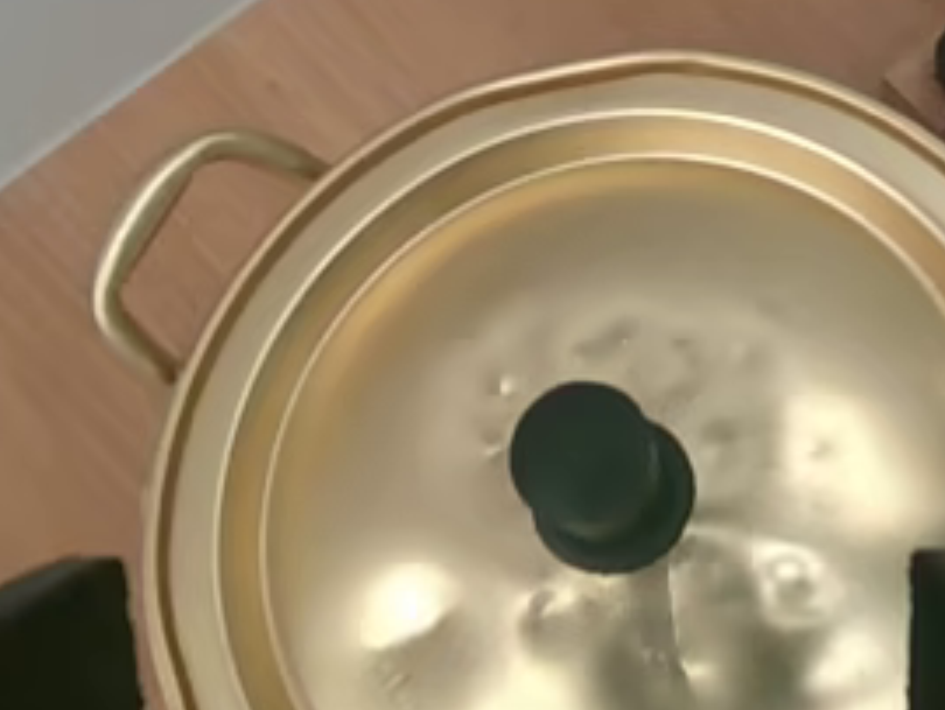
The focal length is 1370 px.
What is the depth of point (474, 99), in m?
0.263
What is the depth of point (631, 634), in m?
0.223
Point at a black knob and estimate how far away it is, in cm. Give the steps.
Position in the image: (600, 473)
Edges: (540, 535), (654, 421)
Apparent span = sqrt((654 - 540)^2 + (535 - 421)^2) = 161 px
Real span: about 2.5 cm
Distance = focal length * real span / apparent span = 1370 * 2.5 / 161 = 21.3 cm
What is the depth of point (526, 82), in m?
0.263
